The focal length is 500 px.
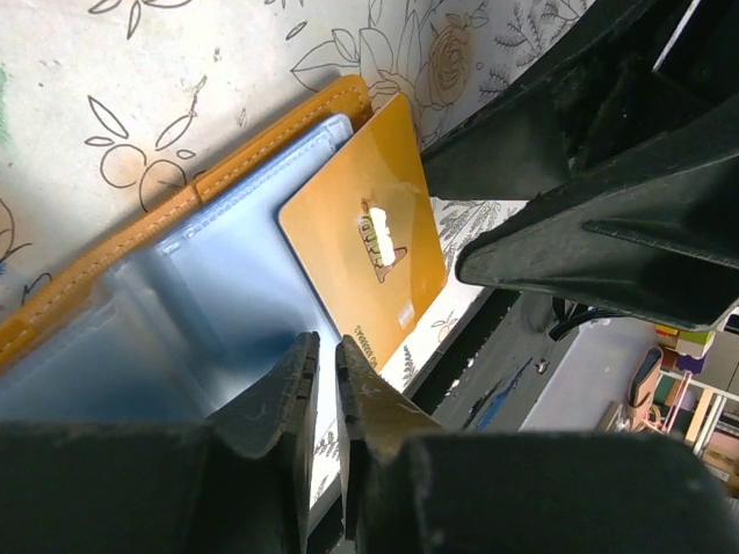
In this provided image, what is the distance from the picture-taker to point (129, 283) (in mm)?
99

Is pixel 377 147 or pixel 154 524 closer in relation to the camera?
pixel 154 524

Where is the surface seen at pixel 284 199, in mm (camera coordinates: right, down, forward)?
(-21, -19, 123)

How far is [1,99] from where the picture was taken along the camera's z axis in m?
0.080

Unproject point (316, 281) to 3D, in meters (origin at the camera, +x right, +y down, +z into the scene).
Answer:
(-0.015, 0.001, 0.138)

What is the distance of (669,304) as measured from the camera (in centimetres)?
15.3

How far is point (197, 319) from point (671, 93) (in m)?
0.159

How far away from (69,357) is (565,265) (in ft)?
0.412

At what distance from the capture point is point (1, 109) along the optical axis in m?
0.080

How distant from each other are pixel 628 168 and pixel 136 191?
116 millimetres

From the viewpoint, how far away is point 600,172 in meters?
0.130

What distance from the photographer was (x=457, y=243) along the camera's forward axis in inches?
8.57

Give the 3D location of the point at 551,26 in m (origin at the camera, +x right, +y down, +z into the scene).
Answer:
(0.080, -0.110, 0.225)

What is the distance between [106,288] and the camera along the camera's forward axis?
9.7 centimetres

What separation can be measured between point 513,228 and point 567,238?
16mm

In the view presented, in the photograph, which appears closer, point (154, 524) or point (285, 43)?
point (154, 524)

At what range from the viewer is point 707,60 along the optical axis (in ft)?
0.507

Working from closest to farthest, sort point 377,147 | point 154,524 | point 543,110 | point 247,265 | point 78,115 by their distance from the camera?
point 154,524, point 78,115, point 247,265, point 377,147, point 543,110

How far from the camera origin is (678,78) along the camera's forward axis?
0.162 meters

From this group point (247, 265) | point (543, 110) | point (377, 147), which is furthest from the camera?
point (543, 110)

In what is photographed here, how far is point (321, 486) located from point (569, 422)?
35.6 centimetres

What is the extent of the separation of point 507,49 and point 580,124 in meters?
0.053
